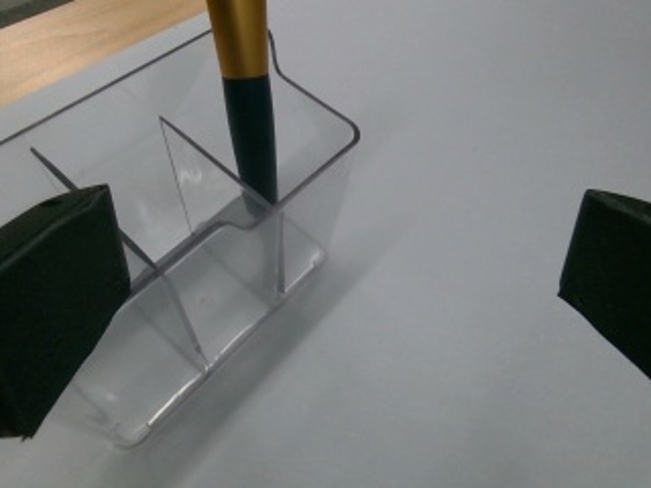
is the spot at pixel (338, 346) behind the spot at pixel (334, 102) depth-wise
Answer in JSON. Answer: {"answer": false}
So is the brush at (251, 112) further from the camera than 3 inches, would you say? Answer in JSON. Answer: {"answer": true}
The organizer at (224, 295): more than 9 inches from the lens or not? Answer in JSON. Answer: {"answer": false}
Report the depth value at the spot at pixel (593, 186). Measure in inches. Answer in JSON. Answer: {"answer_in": 10.8}
What's the depth to the spot at pixel (645, 253) in inches? Answer in JSON. Answer: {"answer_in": 2.9}
How far away does the spot at pixel (369, 72) sit from the point where this was shot in inches? Answer in JSON. Answer: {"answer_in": 12.0}
Distance of the spot at pixel (291, 444) from camera < 15 inches? Answer in JSON. Answer: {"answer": true}
In this picture, how far from the camera is the spot at pixel (399, 330) in inches? Answer in JSON. Answer: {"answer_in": 8.3}
